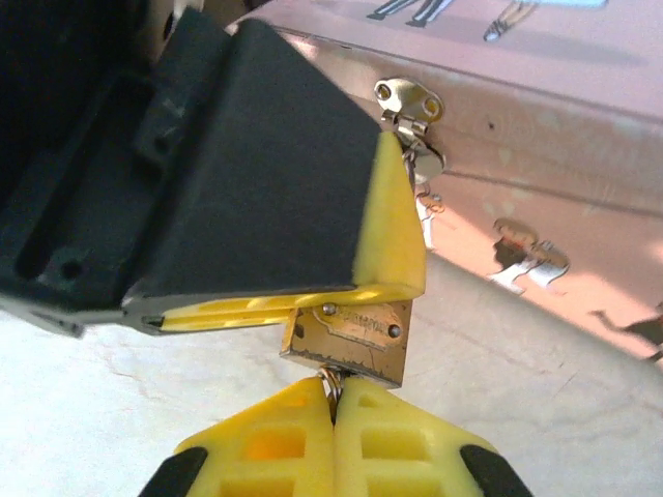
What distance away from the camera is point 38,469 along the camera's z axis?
0.559ft

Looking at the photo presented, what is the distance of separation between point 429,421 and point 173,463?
43 mm

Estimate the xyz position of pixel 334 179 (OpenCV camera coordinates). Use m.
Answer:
(0.001, -0.013, 0.074)

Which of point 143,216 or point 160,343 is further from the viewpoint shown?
point 160,343

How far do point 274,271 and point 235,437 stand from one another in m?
0.029

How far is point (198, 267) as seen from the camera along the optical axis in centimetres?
6.0

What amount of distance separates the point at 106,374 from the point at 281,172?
0.549ft

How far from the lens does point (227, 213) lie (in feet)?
0.210

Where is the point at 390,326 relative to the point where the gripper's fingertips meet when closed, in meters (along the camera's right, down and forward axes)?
(0.014, -0.017, 0.004)

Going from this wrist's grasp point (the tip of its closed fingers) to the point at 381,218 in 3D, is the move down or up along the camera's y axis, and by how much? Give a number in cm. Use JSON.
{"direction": "up", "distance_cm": 4.1}

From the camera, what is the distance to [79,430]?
0.176m

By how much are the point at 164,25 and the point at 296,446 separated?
83 mm

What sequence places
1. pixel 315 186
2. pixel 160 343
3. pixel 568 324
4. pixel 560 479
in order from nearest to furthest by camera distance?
pixel 315 186, pixel 560 479, pixel 568 324, pixel 160 343

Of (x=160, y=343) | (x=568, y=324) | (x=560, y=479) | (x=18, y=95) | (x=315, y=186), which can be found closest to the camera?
(x=18, y=95)

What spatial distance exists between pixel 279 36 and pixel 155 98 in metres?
0.027

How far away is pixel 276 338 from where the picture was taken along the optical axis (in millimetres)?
177

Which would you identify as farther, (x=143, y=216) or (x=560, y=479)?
(x=560, y=479)

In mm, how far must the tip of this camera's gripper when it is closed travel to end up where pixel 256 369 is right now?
86

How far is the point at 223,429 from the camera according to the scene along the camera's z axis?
7.0cm

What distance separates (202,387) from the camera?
0.173 m

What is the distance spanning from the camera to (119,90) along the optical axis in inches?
2.68

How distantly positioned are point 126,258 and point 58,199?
0.013 m

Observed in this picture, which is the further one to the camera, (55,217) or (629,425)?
(629,425)

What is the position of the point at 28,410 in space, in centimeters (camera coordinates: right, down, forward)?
(-13.9, 7.5, 18.7)

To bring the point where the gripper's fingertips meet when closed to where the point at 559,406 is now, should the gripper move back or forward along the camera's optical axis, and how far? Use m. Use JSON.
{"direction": "forward", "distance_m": 0.044}

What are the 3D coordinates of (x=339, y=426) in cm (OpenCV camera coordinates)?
(0.2, 3.1, 7.0)

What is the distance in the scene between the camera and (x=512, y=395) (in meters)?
0.143
